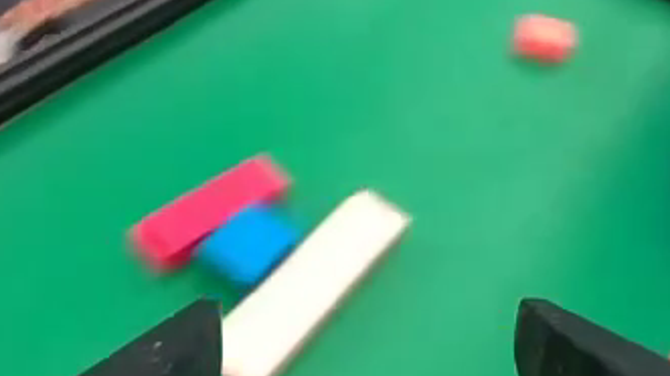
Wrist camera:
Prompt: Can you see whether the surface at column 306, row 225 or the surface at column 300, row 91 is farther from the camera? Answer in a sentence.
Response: It's the surface at column 300, row 91.

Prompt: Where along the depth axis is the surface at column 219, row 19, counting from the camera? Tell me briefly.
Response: Looks like 0.439 m.

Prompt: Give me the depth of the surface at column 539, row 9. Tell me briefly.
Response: Maybe 0.514 m.

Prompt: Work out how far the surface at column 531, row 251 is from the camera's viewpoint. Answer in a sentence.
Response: It's about 0.347 m away.

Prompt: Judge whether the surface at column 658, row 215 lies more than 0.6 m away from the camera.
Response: No.

